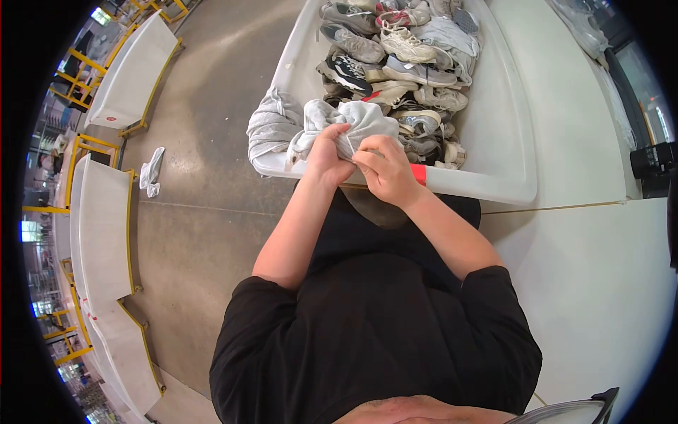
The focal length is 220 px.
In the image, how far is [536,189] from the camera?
1.507ft

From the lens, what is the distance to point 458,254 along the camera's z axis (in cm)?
37.4

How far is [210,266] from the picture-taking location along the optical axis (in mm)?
1293

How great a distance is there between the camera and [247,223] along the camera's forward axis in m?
1.29

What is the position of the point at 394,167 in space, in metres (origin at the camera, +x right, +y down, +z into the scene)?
(0.060, -0.080, 0.324)

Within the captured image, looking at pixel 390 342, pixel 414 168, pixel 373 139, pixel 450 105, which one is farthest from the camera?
pixel 450 105

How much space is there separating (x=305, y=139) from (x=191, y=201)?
1505mm

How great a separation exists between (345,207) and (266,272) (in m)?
0.37

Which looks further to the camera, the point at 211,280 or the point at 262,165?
the point at 211,280

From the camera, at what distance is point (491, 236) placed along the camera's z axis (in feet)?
2.63

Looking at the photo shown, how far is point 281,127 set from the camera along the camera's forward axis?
1.570ft

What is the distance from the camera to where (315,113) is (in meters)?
0.36

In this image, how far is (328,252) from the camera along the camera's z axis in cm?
55.4

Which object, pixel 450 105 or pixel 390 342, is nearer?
pixel 390 342

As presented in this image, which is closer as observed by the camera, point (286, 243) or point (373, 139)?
point (373, 139)

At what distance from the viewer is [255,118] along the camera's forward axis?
46.3cm

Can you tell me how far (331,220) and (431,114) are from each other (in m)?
0.56

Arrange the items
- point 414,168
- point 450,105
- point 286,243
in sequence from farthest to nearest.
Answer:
point 450,105
point 414,168
point 286,243

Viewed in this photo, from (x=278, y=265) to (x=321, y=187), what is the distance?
6.51 inches

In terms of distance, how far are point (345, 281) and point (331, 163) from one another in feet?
0.68

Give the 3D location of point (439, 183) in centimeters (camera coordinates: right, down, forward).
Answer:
(19.3, -8.2, 47.0)

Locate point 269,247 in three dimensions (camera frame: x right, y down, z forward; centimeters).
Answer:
(-16.5, 5.5, 39.1)

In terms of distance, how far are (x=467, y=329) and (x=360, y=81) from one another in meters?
0.73
